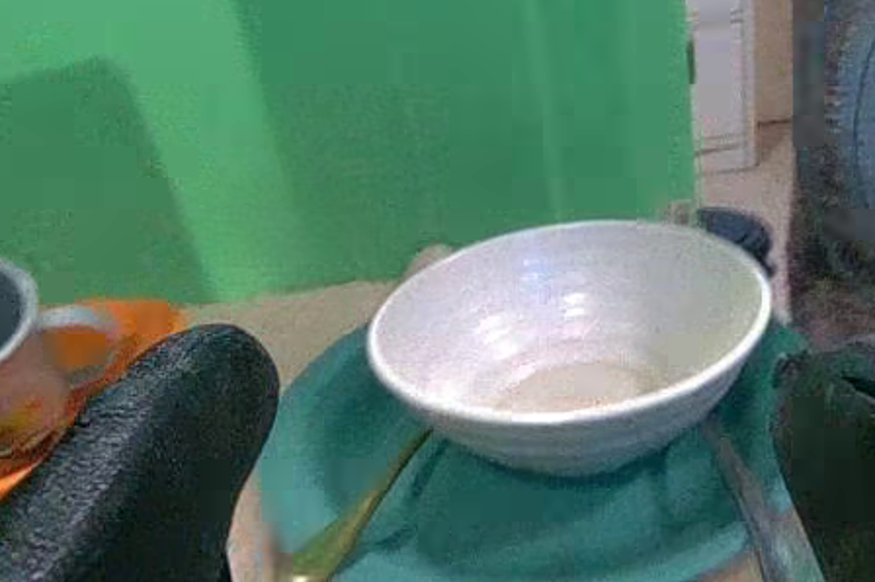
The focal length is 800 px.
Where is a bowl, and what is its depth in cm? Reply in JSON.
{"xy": [559, 350], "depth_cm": 34.6}
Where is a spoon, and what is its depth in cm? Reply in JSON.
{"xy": [307, 567], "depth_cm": 24.5}
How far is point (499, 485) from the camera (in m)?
0.297
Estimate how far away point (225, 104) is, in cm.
46.0
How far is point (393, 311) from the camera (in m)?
0.318
